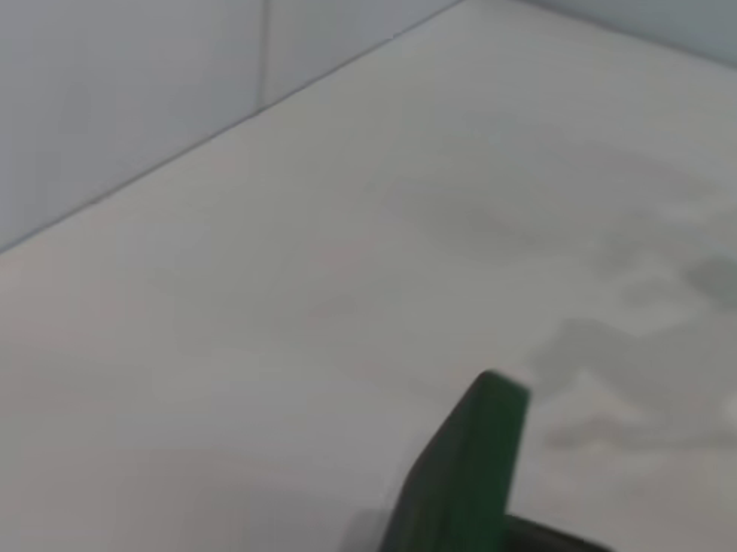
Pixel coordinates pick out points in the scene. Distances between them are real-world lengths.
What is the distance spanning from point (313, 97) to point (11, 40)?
263 mm

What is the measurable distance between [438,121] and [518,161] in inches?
2.62

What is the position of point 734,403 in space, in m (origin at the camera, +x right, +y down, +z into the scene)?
(0.168, 0.059, 0.414)

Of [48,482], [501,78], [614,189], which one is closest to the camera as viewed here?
[48,482]

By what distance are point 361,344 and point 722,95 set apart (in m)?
0.469

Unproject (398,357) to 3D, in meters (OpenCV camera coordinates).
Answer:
(0.013, 0.037, 0.405)

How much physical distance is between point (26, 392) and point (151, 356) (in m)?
0.051

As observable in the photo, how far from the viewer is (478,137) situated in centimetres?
60.5

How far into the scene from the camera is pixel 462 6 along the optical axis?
2.688 ft

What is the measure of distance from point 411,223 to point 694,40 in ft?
1.431

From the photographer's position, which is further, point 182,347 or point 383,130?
point 383,130

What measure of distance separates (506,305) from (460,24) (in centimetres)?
40.3

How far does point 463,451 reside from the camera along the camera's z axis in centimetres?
25.3

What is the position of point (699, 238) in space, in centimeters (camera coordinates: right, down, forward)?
(19.5, -2.2, 53.7)

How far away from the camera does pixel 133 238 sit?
450 millimetres

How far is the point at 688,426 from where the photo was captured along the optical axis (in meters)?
0.396

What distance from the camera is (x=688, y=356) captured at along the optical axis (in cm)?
43.9

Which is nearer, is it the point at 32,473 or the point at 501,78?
the point at 32,473

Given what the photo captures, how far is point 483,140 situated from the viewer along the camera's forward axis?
1.973 ft

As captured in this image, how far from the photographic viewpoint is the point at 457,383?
0.397 m

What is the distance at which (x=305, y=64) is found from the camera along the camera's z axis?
2.011ft

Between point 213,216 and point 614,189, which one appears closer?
point 213,216

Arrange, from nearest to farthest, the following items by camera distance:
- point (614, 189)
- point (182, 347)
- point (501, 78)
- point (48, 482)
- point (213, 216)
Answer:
point (48, 482) → point (182, 347) → point (213, 216) → point (614, 189) → point (501, 78)
